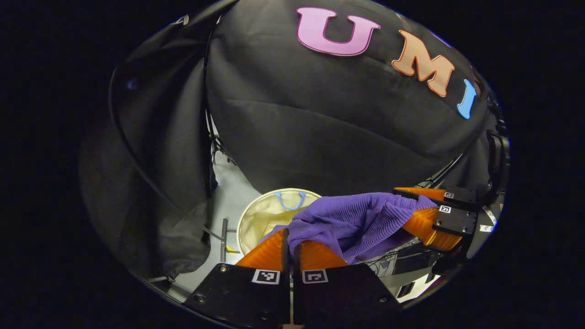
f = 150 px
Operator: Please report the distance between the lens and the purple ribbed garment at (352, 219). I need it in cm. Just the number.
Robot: 13.8
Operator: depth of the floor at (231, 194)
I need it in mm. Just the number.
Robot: 863
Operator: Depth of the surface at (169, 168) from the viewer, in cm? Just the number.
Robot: 40.4
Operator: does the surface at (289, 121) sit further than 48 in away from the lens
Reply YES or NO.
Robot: NO.
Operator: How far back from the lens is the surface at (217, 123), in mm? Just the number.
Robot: 593
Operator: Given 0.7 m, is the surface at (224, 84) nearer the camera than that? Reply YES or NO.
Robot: YES.
